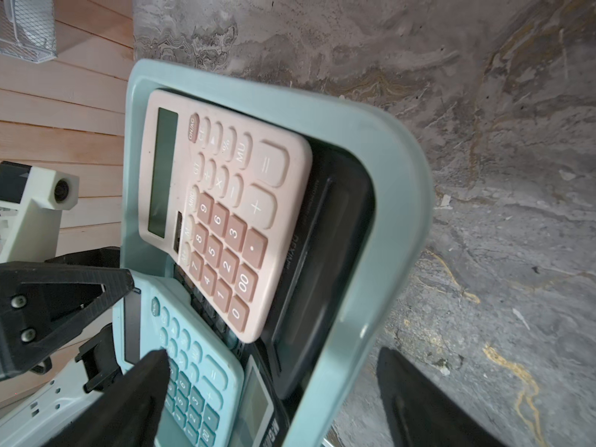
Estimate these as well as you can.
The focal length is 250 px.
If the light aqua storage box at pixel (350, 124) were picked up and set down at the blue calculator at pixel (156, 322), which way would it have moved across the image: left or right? Left.
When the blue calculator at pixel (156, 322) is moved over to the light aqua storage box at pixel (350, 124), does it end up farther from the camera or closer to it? Closer.
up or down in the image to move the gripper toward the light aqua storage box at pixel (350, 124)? Up.
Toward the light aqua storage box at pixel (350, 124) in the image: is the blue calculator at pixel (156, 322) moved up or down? Up.
